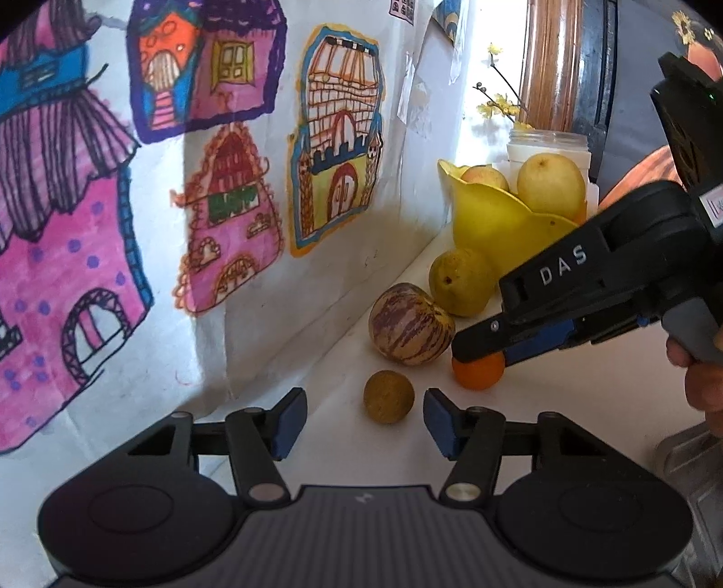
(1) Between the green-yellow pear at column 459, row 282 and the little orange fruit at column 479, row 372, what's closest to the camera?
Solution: the little orange fruit
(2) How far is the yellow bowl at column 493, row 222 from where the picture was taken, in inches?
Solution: 9.9 inches
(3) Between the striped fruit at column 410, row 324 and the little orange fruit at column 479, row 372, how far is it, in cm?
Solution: 4.8 centimetres
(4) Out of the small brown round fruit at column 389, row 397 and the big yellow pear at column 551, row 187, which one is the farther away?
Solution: the big yellow pear
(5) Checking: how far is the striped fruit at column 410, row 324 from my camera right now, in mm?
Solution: 185 millimetres
